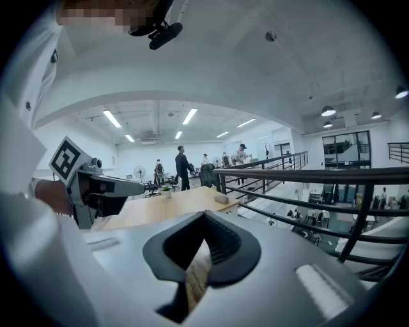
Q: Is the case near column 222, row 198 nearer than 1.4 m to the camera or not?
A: Yes
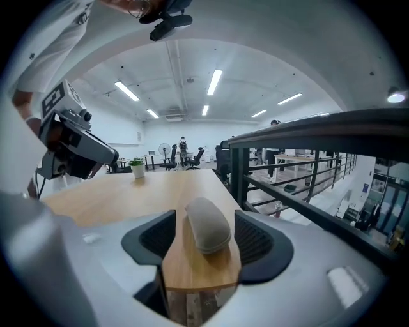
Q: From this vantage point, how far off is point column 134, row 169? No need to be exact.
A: 0.6 m
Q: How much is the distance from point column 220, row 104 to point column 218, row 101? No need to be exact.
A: 0.2 m
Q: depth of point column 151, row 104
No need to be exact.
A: 4.0 m
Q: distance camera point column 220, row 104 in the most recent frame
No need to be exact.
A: 4.8 m
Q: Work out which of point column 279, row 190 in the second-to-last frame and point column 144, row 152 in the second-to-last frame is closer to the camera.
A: Point column 279, row 190 in the second-to-last frame
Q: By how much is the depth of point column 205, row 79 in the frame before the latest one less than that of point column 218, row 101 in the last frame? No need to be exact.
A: 3.3 m
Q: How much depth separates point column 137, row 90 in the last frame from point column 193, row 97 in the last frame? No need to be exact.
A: 1.5 m
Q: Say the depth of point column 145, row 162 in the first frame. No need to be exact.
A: 5.6 m
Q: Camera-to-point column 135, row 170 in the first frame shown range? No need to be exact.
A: 5.2 m
